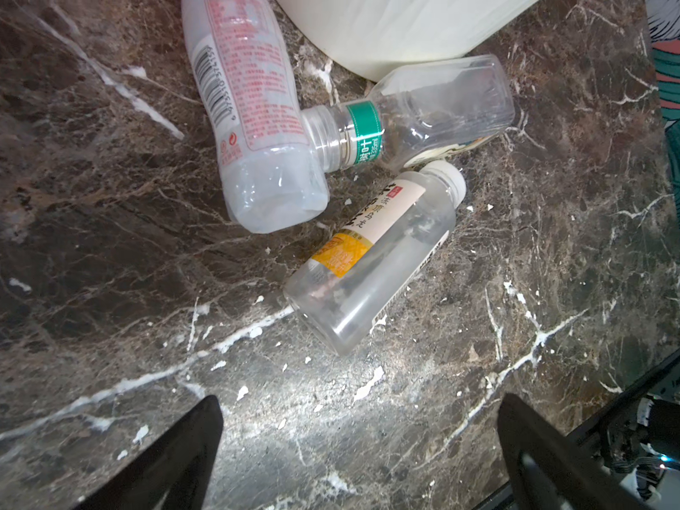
Question: find the forward offset of the white-capped bottle at (347,282) from the fingertips along the gripper's pointing direction
Roughly is fine. Reply in plain English.
Answer: Along where the gripper points, the separation between its tips and the white-capped bottle at (347,282) is 7 centimeters.

Question: Is moving up or moving down in the wrist cam view what aims the gripper at the yellow-and-white label at (347,247)? Reply in plain English.
Answer: In the wrist camera image, pointing straight at the yellow-and-white label at (347,247) requires the gripper to move up.

Question: Camera-to-yellow-and-white label at (347,247) range? Roughly is fine. Reply in plain English.
Answer: The picture puts the yellow-and-white label at (347,247) at a depth of 17 centimeters.

